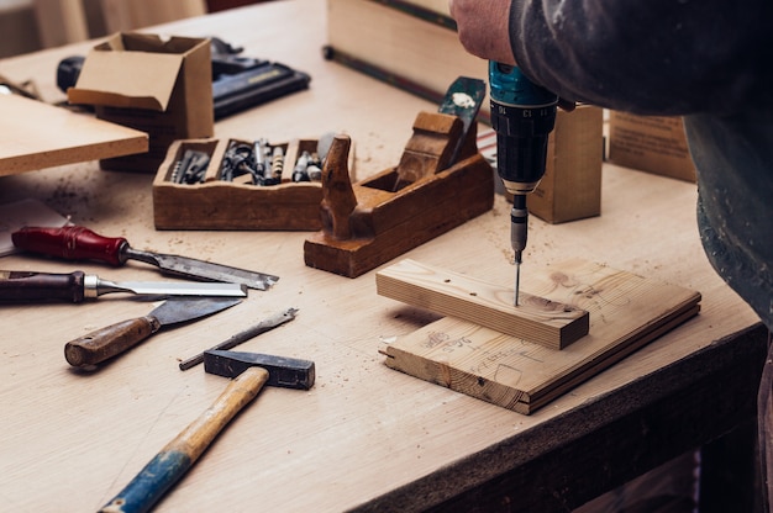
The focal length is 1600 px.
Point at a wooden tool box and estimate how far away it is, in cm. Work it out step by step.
Pixel: (235, 192)
Edges: (153, 190), (353, 168)
Span in pixels = sqrt((353 - 153)^2 + (190 - 168)^2) = 201 px
Real span ≈ 21.3 cm
Distance from the camera = focal length * real span / span in pixels = 1600 * 21.3 / 201 = 169.6 cm
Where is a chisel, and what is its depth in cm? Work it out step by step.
Pixel: (122, 253)
Edges: (14, 233), (273, 283)
Span in pixels = sqrt((273 - 14)^2 + (283 - 233)^2) = 264 px
Real span ≈ 26.8 cm
Distance from the camera = focal length * real span / span in pixels = 1600 * 26.8 / 264 = 162.4 cm
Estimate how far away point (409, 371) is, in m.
1.43
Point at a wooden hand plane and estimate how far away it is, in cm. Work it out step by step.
Pixel: (405, 191)
Edges: (309, 265), (484, 95)
Span in pixels = sqrt((484 - 309)^2 + (265 - 95)^2) = 244 px
Real span ≈ 25.3 cm
Distance from the camera = focal length * real span / span in pixels = 1600 * 25.3 / 244 = 165.9 cm
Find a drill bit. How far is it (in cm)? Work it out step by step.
Pixel: (519, 236)
Edges: (516, 305), (519, 194)
Span in pixels = sqrt((519 - 516)^2 + (305 - 194)^2) = 111 px
Real span ≈ 10.0 cm
Distance from the camera = focal length * real span / span in pixels = 1600 * 10.0 / 111 = 144.1 cm
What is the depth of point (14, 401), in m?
1.41
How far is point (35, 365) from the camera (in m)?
1.46
